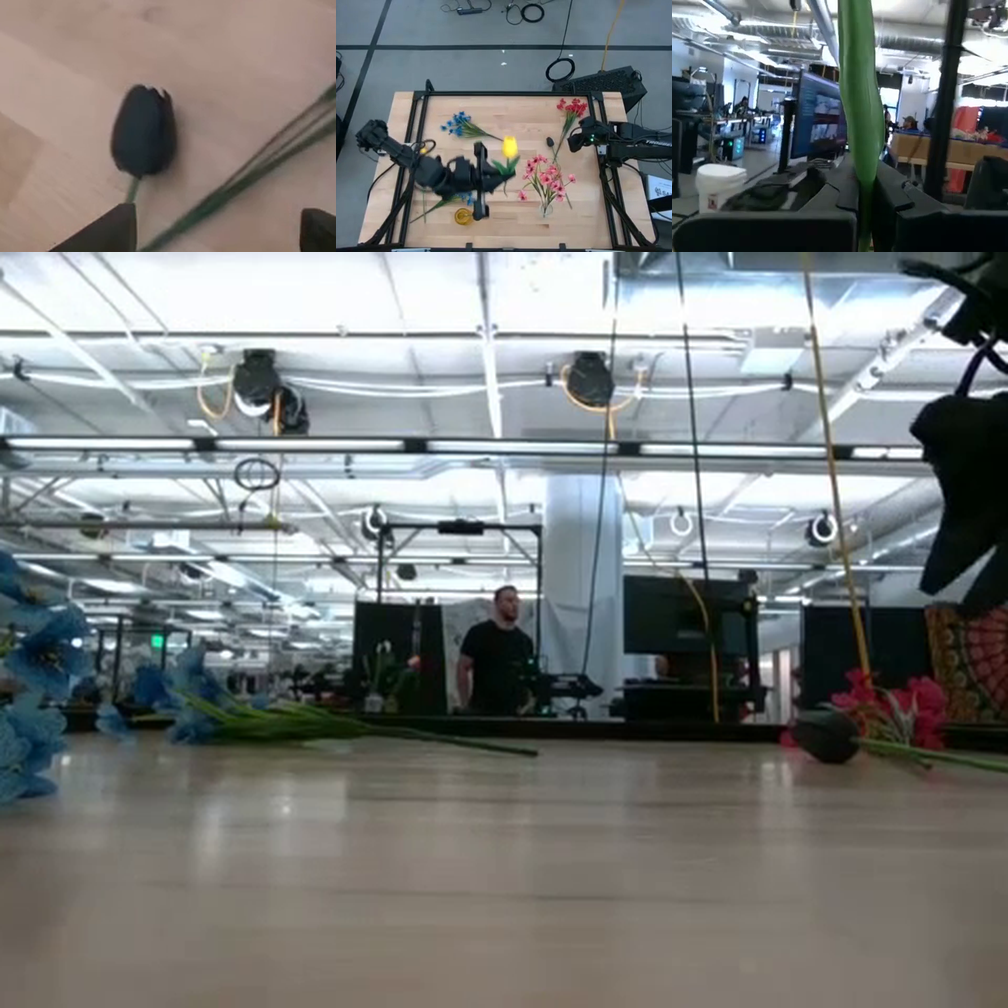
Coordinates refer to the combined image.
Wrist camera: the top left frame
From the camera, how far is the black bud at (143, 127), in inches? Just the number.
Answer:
8.1
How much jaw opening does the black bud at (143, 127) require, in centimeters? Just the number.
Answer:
3.1
